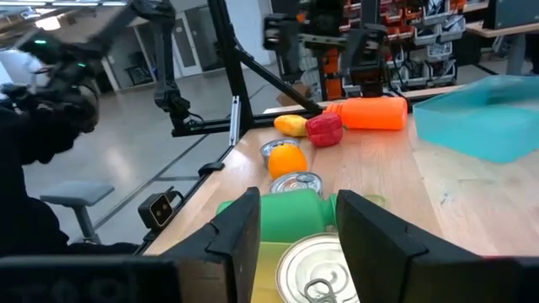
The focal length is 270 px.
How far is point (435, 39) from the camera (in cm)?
185.5
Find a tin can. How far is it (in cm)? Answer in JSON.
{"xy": [313, 261], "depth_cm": 23.4}
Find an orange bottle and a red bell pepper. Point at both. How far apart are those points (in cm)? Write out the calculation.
Orange bottle: pixel (379, 113), depth: about 59.7 cm
Red bell pepper: pixel (324, 127), depth: about 58.3 cm
Gap in the image plane: about 12.8 cm
Depth gap = 59.7 - 58.3 = 1.4 cm
Straight-line distance = sqrt(gap in the image plane^2 + depth gap^2) = sqrt(12.8^2 + 1.4^2) = 12.9 cm
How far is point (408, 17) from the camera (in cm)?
191.0
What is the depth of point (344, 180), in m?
0.48
